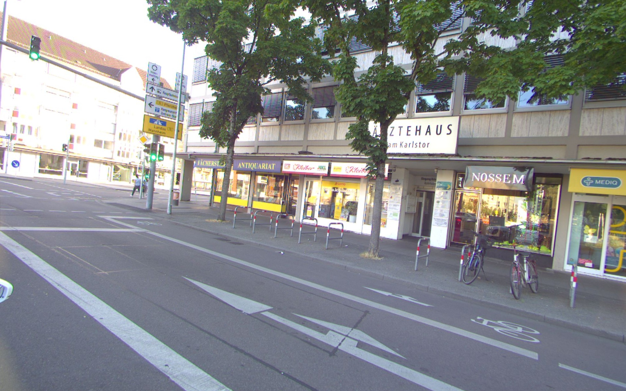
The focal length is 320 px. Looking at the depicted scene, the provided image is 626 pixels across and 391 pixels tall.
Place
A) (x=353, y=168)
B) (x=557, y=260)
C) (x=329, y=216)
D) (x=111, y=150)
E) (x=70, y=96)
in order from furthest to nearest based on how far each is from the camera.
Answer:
1. (x=111, y=150)
2. (x=70, y=96)
3. (x=329, y=216)
4. (x=353, y=168)
5. (x=557, y=260)

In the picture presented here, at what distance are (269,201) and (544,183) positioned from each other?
42.4ft

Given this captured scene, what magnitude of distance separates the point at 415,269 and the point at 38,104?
5805 cm

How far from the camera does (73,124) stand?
49.5 metres

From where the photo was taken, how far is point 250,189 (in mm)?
18696

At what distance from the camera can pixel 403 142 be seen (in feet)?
38.4

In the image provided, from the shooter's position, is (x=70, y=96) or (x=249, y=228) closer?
(x=249, y=228)

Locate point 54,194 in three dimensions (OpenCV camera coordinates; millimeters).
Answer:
(-14774, -546, 18317)

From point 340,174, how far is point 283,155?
2.99 metres

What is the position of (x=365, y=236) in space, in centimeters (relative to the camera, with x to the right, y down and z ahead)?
(218, 133, 1370)

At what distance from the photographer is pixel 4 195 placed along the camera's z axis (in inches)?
568

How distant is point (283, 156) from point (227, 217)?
4.02 meters

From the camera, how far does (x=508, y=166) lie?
9.99m

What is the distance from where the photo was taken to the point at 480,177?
10.2 meters

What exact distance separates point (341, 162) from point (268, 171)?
420 centimetres

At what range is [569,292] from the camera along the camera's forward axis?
301 inches

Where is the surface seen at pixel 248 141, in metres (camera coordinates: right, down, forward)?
(-3.90, -3.54, 18.99)

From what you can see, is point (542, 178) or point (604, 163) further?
point (542, 178)

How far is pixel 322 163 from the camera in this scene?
45.7 ft

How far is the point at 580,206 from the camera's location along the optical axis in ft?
33.9

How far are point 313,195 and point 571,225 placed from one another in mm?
10834

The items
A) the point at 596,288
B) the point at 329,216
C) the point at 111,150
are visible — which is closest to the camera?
the point at 596,288

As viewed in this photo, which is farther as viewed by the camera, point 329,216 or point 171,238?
point 329,216
